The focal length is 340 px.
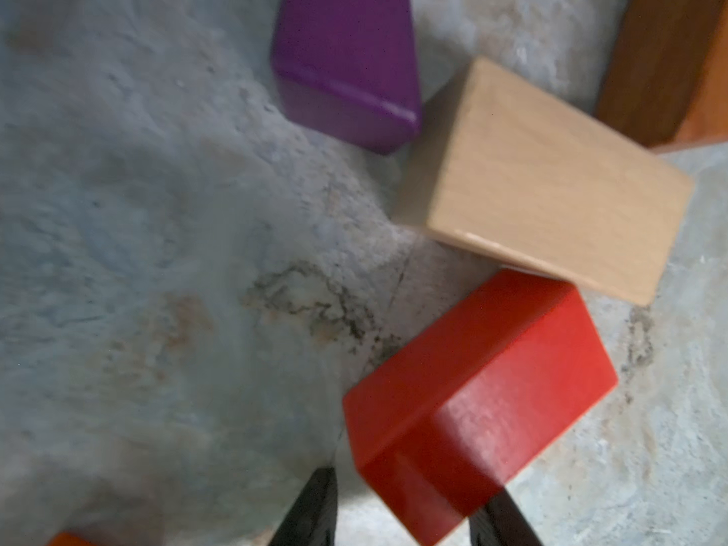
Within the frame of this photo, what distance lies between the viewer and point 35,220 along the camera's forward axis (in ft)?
0.255

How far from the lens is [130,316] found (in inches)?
3.26

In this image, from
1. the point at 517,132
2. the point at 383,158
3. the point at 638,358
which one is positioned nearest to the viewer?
the point at 517,132

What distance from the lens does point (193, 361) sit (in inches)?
3.40

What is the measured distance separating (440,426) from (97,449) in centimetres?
8.1

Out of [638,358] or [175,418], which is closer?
[175,418]

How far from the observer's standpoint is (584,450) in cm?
11.1

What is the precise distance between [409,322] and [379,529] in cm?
6.2

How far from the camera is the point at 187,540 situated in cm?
9.2

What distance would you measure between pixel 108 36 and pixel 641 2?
12.7 centimetres

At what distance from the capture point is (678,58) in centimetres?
7.2

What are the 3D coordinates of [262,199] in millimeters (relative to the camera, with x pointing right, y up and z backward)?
(-23, 16, -84)

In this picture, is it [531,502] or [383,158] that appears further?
[531,502]

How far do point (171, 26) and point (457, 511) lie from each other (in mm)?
114

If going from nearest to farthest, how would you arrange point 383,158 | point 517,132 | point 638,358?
point 517,132, point 383,158, point 638,358

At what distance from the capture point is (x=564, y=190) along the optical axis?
0.065 meters

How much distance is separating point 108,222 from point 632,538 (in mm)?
203

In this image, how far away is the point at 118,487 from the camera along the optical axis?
8.7 cm

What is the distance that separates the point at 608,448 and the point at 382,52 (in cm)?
14.0

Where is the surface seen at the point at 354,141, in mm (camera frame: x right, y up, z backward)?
(-2, 28, -80)

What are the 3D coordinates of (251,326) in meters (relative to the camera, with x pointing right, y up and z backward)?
(-0.027, -0.013, -0.087)

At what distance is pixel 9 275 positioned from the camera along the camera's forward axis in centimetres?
7.9

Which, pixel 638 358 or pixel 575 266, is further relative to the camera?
pixel 638 358
